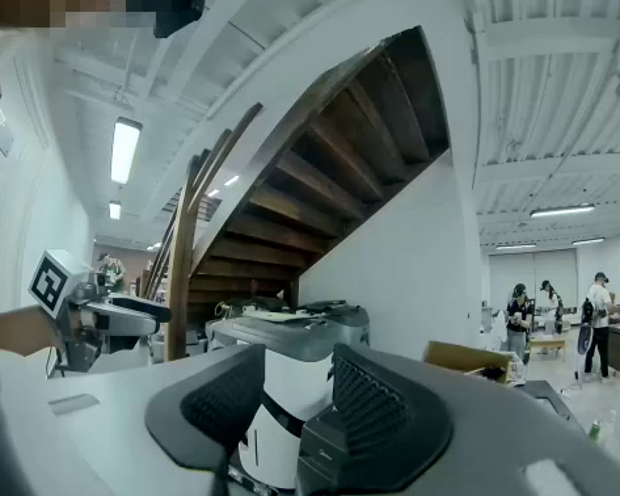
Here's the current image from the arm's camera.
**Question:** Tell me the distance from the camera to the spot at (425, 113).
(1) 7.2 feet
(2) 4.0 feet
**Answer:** 2

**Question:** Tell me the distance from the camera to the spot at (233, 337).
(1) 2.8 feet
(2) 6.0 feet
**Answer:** 1

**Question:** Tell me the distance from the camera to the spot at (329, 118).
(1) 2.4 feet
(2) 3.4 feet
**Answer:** 2

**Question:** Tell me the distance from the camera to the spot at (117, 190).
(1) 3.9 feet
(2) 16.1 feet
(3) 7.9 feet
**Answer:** 3

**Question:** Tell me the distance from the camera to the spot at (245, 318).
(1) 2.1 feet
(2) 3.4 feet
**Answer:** 2

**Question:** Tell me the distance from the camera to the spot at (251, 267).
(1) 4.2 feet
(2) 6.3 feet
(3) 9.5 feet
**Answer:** 2

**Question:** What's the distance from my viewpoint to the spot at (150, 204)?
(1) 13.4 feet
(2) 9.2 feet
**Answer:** 2

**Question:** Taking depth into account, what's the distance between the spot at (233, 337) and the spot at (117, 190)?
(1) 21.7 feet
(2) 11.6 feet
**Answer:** 2

